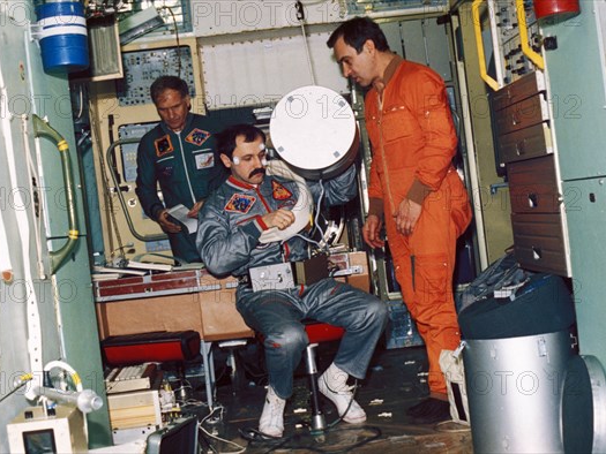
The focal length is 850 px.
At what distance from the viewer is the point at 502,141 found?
3.73 metres

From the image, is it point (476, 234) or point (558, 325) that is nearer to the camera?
point (558, 325)

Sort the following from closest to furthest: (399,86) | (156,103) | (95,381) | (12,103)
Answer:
(12,103) → (95,381) → (399,86) → (156,103)

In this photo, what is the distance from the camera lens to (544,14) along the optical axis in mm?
2829

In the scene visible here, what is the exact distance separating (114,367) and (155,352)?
25 centimetres

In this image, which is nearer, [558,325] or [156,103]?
[558,325]

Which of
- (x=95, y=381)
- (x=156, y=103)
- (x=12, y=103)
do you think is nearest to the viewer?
(x=12, y=103)

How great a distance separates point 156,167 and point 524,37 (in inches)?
119

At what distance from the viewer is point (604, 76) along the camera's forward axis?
2.71 m

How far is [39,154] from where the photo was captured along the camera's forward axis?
3.13m

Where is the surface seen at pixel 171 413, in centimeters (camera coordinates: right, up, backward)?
(-65, -92, -417)

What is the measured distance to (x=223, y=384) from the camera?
539 centimetres

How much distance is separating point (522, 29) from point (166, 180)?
2987mm

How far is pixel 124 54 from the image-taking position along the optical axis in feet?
19.5

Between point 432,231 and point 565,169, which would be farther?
point 432,231

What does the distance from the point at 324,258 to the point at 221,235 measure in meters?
0.56

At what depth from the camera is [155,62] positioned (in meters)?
5.99

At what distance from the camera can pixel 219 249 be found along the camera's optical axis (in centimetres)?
420

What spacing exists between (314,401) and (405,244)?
2.94 feet

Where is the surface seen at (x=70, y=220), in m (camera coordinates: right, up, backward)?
(-0.86, 0.02, -3.13)

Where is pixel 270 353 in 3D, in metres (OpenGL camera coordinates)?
(-0.15, -0.59, -3.96)

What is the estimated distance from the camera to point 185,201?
18.3 ft

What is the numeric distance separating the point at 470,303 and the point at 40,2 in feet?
7.12
